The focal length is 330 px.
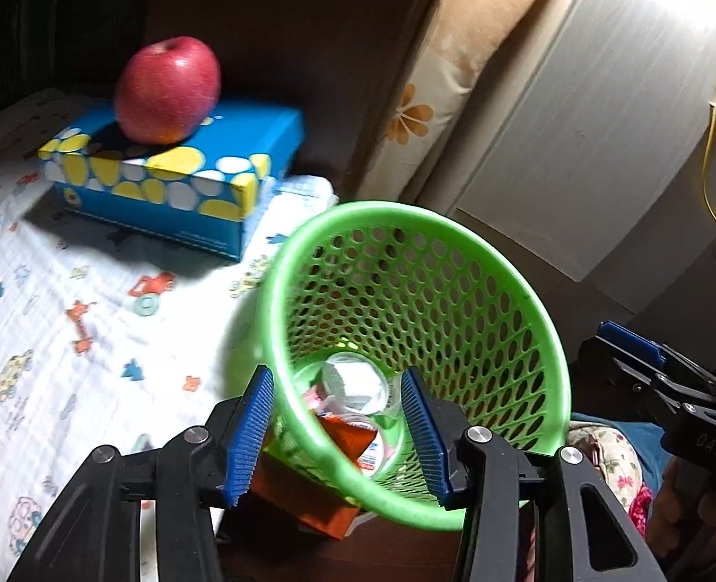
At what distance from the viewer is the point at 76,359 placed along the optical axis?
0.17 m

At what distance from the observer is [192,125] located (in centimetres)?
19.7

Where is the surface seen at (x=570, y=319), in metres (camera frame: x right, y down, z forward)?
(0.586, 0.076, 0.757)

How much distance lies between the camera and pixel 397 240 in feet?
1.02

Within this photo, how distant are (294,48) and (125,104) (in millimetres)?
173

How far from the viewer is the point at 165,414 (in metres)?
0.17

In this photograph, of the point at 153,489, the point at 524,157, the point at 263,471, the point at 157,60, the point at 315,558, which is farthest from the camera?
the point at 315,558

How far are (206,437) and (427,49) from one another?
0.63 meters

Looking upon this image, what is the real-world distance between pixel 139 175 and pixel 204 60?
0.10m

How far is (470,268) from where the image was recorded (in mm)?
326

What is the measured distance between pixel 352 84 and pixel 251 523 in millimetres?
812

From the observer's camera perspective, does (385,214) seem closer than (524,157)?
Yes

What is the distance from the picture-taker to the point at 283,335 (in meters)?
0.17

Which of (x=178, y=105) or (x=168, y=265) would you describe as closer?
(x=178, y=105)

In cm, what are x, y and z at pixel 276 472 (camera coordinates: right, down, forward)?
(-11.2, 25.8, 40.0)

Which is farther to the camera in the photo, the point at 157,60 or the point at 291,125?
the point at 291,125

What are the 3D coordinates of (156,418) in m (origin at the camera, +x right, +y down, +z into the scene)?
(-0.126, 0.082, 0.167)

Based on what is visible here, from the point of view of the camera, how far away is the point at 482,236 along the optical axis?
63.2 centimetres

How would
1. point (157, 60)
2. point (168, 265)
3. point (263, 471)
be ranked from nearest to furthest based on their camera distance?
point (157, 60), point (168, 265), point (263, 471)

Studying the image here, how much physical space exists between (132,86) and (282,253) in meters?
0.16

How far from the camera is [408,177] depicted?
0.68 metres

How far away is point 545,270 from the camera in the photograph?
65.7 centimetres

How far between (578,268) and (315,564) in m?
0.89
